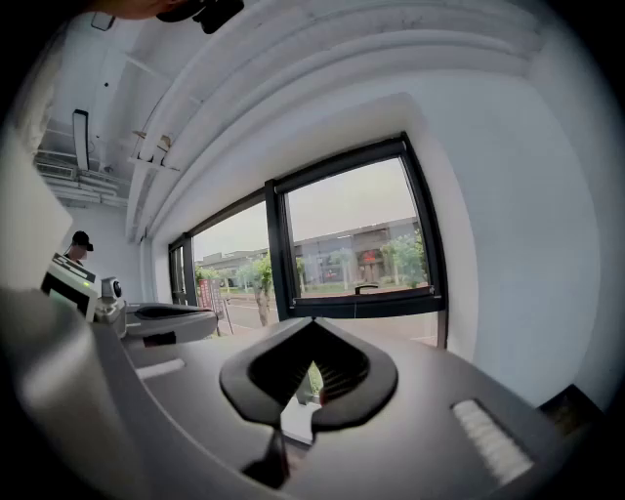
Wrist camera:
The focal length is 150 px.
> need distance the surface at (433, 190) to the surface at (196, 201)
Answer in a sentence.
In the real scene, the surface at (433, 190) and the surface at (196, 201) are separated by 159.4 cm, point to point.
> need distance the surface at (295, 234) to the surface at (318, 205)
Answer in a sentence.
In the real scene, the surface at (295, 234) and the surface at (318, 205) are separated by 23.8 cm, point to point.
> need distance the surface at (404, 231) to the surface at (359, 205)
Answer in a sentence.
In the real scene, the surface at (404, 231) and the surface at (359, 205) are separated by 27.6 cm, point to point.
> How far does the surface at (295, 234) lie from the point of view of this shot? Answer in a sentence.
Along the camera's viewing axis, the surface at (295, 234) is 93.8 cm out.
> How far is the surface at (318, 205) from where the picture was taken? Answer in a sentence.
The estimated depth of the surface at (318, 205) from the camera is 87.6 cm.
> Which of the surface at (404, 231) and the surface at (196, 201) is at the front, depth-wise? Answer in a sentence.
When the surface at (404, 231) and the surface at (196, 201) are compared by distance to the camera, the closer is the surface at (404, 231).
